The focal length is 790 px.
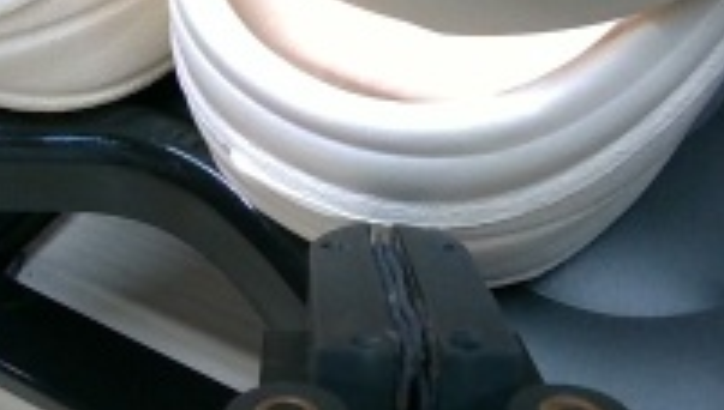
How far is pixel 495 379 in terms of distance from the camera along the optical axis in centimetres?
7.8

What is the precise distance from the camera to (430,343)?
8.0 centimetres

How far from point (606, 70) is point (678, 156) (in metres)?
0.047

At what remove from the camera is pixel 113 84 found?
5.77 inches

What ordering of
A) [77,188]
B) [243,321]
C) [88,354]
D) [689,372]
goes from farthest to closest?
[243,321], [88,354], [77,188], [689,372]

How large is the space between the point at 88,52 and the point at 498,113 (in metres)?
0.074

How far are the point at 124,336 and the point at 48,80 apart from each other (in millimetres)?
115

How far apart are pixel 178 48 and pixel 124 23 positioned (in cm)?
1.7

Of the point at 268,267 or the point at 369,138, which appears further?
the point at 268,267

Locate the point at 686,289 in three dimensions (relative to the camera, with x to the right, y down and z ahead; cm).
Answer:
(5.6, 1.5, 13.8)

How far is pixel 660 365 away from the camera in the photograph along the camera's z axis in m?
0.130

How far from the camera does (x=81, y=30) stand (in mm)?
134

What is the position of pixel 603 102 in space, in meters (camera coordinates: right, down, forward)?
(0.033, -0.014, 0.112)

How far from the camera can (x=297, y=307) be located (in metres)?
0.134

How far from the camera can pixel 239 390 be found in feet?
0.784

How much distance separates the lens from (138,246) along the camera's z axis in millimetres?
278

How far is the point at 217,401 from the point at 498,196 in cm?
13.8

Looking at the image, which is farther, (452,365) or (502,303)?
(502,303)

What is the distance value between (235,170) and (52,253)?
168 mm

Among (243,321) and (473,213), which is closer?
(473,213)

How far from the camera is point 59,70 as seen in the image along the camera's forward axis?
0.456 ft

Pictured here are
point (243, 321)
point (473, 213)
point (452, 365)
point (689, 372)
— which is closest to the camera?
point (452, 365)

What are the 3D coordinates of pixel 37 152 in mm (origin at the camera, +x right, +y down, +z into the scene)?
(-63, -10, 148)
